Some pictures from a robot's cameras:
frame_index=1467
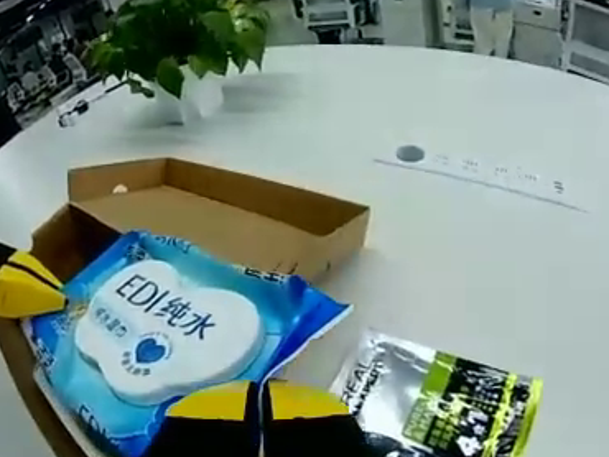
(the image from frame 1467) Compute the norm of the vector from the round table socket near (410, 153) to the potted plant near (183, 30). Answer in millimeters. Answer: 438 millimeters
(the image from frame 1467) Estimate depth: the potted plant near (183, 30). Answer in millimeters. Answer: 518 millimeters
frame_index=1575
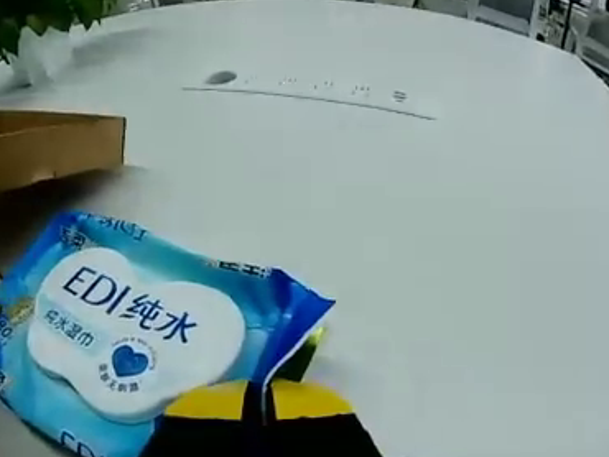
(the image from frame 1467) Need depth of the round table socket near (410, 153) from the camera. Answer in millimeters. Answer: 454 millimeters
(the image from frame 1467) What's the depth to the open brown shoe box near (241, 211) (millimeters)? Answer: 386 millimeters
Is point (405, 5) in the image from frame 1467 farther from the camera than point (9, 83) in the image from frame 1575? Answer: yes
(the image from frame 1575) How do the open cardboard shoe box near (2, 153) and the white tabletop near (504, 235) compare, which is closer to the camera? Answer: the open cardboard shoe box
